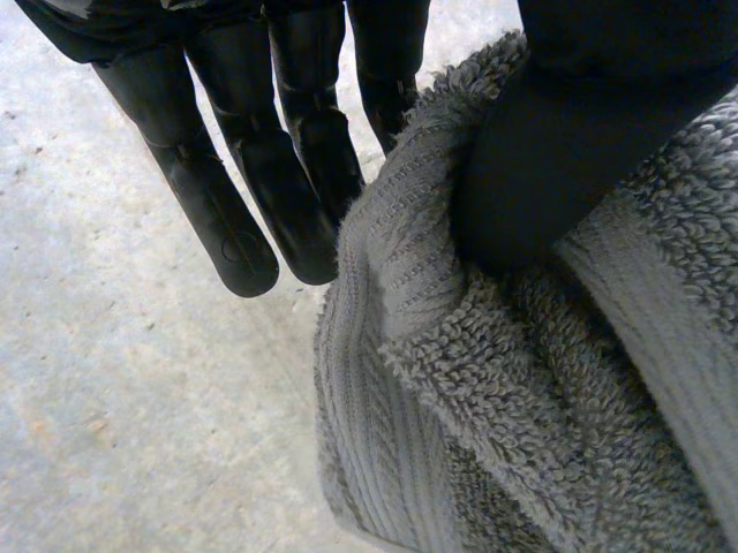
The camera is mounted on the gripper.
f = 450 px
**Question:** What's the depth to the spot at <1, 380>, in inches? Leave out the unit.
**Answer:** 22.3

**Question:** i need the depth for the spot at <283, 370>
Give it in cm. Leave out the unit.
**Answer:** 67.7

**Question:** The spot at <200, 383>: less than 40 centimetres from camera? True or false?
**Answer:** False

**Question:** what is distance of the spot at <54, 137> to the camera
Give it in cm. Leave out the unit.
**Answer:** 65.4

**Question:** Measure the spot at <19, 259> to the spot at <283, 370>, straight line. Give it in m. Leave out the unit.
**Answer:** 0.387

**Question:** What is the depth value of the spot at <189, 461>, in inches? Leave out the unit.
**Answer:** 24.0

